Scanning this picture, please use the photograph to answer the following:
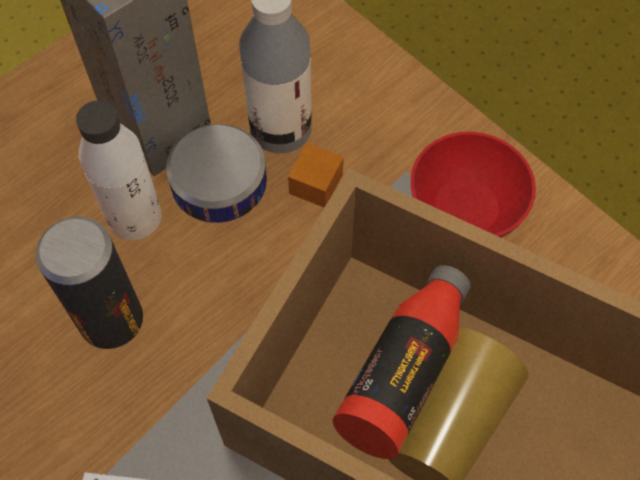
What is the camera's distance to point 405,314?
2.073 feet

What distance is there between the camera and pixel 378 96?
2.803 ft

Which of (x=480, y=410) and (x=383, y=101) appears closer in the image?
(x=480, y=410)

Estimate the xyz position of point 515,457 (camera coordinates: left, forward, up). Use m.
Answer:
(-0.149, 0.693, -0.165)

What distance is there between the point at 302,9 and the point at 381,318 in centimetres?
33.9

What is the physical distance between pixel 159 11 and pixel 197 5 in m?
0.253

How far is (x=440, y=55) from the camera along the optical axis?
6.572 feet

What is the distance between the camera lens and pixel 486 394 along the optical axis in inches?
25.30

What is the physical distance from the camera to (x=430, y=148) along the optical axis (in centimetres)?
77.7

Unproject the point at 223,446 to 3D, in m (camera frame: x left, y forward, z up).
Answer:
(0.074, 0.701, -0.159)

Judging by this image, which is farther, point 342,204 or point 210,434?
point 210,434

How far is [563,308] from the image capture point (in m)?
0.661

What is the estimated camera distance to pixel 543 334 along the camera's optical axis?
0.711 metres

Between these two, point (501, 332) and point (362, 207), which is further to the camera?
point (501, 332)

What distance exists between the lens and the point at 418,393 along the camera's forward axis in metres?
0.602

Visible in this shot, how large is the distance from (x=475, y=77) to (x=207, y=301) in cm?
135.2

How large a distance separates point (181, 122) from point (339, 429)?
31.5 cm
